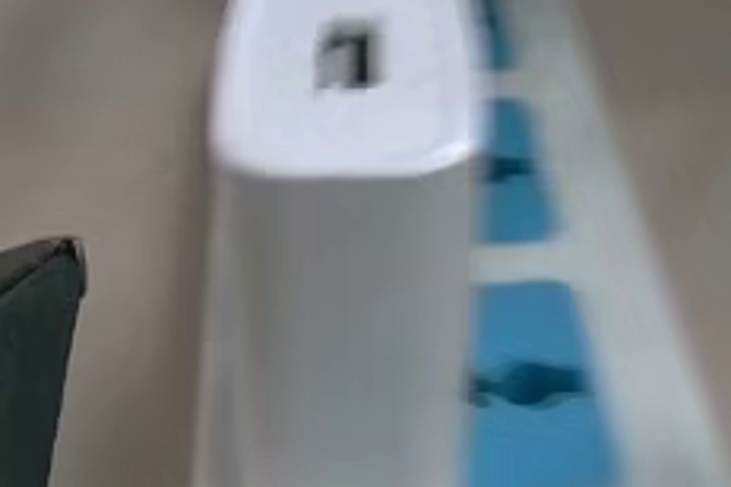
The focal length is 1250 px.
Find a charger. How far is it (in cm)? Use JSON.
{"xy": [346, 238], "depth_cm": 11.5}
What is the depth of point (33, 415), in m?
0.090
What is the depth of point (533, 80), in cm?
21.0
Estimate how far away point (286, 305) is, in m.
0.119
